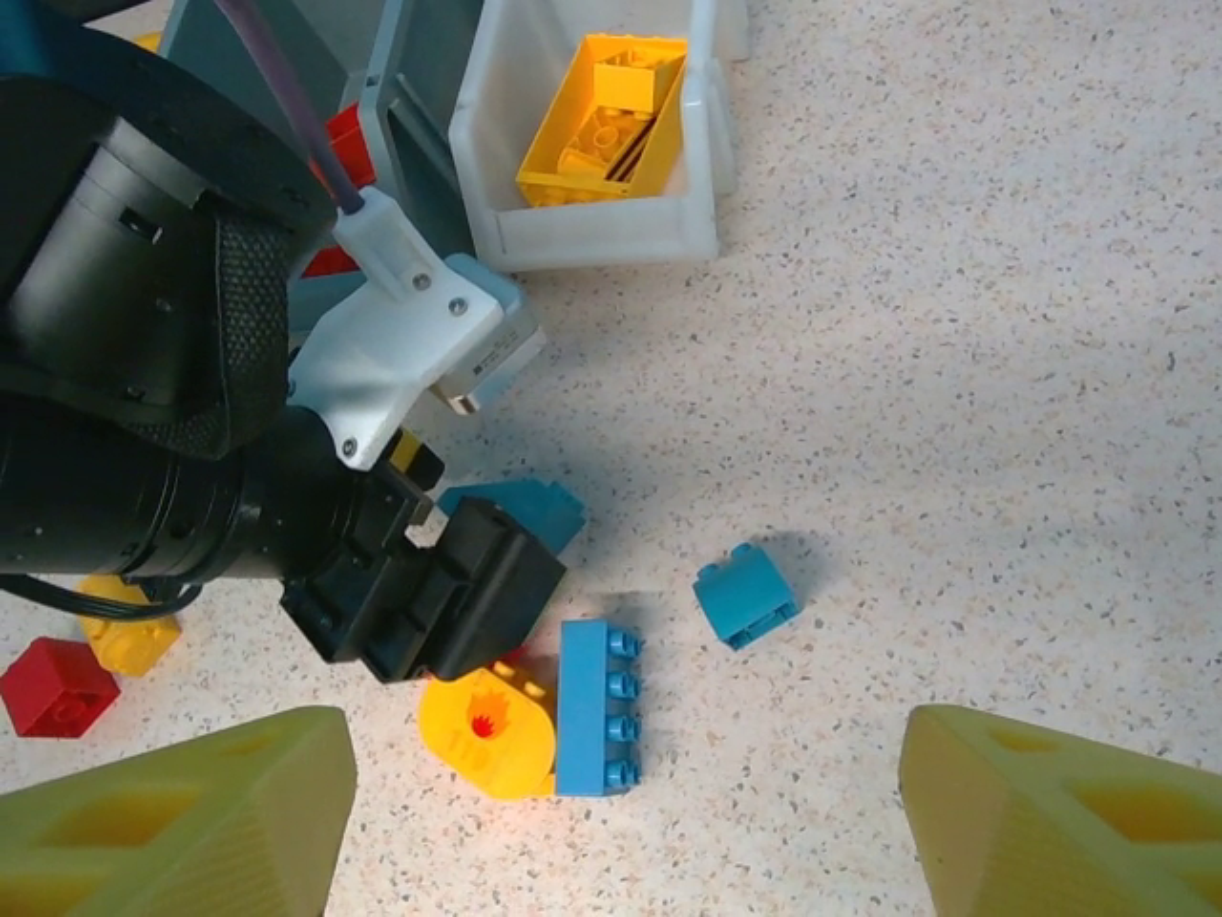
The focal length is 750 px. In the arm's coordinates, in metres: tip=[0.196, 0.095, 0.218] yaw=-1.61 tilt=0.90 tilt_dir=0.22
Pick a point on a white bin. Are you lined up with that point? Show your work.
White bin: at (527, 39)
Going straight down, the gripper lands at: (795, 768)
Error right in the picture ≈ -0.094 m
Error up in the picture ≈ 0.345 m
Picture right, in the arm's axes = (cos(yaw), sin(yaw)) = (cos(-1.61), sin(-1.61)) = (-0.039, -0.999)
Picture up, in the arm's axes = (-sin(yaw), cos(yaw)) = (0.999, -0.039)
Move = error right · picture right + error up · picture up = -0.094 · (-0.039, -0.999) + 0.345 · (0.999, -0.039) = (0.348, 0.080) m
Target = tip + move = (0.196, 0.095) + (0.348, 0.080) = (0.544, 0.175) m
Length of the move = √(0.348² + 0.080²) = 0.357 m
Lined up (within 0.02 m)? 0.357 ≥ 0.02, so no
